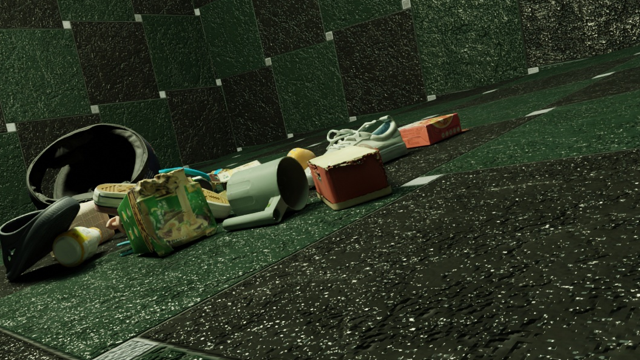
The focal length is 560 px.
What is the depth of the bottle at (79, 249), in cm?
99.1
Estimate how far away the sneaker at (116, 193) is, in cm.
98.3
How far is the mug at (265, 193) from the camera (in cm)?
85.1
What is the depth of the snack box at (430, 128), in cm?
118.5
